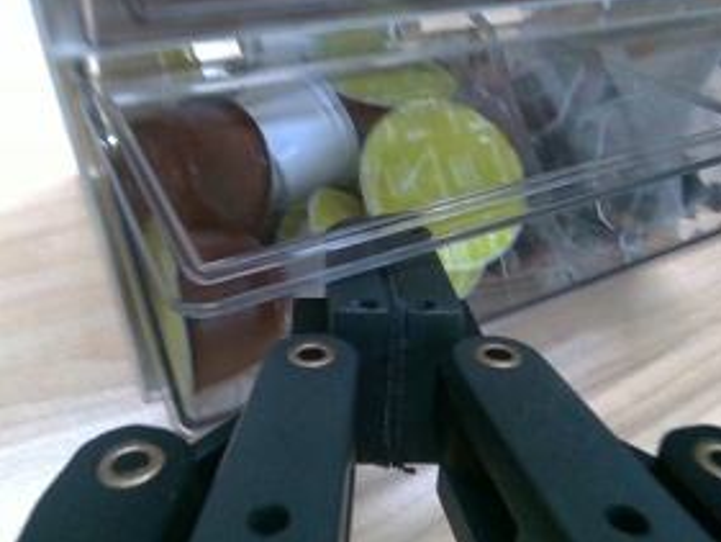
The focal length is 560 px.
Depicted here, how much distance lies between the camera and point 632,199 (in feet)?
0.732

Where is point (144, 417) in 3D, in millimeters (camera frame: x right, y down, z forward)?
(-81, 55, 204)

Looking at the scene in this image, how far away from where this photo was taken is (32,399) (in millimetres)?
199

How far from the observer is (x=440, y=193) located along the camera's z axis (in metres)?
0.170

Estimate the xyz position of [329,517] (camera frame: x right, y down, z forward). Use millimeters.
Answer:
(-3, 23, 51)

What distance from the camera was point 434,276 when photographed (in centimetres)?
10.0

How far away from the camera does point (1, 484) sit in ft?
0.596

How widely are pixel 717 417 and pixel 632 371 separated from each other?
41 millimetres

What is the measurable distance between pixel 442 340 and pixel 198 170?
0.345 ft

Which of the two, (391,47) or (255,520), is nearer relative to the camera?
(255,520)

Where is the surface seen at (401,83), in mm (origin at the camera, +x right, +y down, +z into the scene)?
(13, -63, 188)

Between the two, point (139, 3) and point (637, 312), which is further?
point (637, 312)

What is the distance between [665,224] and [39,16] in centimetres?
22.7

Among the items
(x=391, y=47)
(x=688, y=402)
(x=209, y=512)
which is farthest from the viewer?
(x=688, y=402)

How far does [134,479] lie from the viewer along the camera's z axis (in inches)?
2.28

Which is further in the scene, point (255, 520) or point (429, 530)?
point (429, 530)

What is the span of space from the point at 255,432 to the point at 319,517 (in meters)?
0.014

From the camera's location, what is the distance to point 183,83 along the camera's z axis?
17.0 cm

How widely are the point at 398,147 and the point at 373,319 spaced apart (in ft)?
0.311

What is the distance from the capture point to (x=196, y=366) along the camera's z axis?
0.397 feet

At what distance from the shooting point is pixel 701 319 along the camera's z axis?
0.290 m

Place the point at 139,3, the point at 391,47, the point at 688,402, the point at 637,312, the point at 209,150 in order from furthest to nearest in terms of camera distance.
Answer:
the point at 637,312 > the point at 688,402 > the point at 391,47 > the point at 209,150 > the point at 139,3
